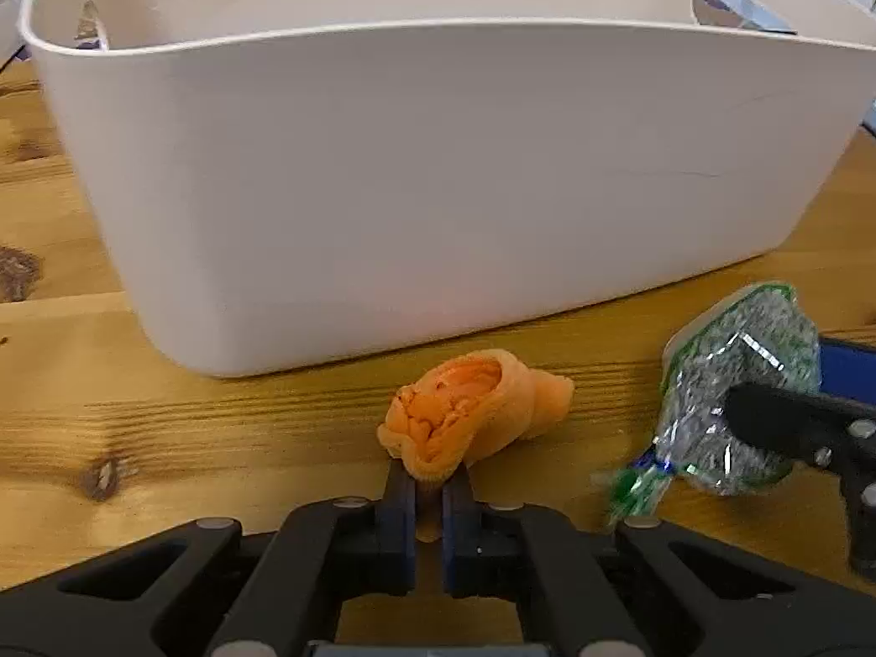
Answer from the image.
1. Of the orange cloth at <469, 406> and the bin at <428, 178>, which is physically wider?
the bin
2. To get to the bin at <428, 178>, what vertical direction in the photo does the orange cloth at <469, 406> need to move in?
up
